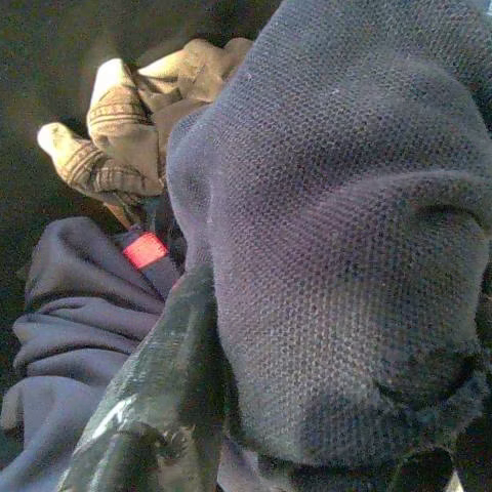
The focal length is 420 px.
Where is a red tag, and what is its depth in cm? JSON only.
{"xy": [147, 250], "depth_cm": 21.7}
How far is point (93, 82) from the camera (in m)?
0.252
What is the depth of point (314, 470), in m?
0.063
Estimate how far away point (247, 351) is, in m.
0.065
